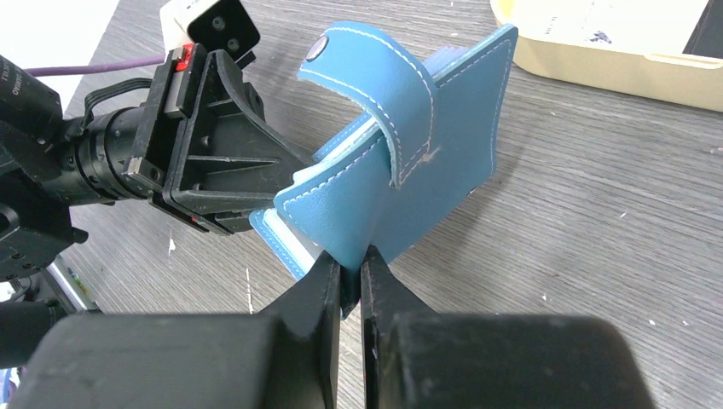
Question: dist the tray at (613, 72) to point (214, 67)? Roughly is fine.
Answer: 214 mm

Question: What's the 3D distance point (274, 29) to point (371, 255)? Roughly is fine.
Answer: 284 mm

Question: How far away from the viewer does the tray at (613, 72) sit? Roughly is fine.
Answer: 177 mm

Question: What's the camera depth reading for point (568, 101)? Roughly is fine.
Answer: 203 mm

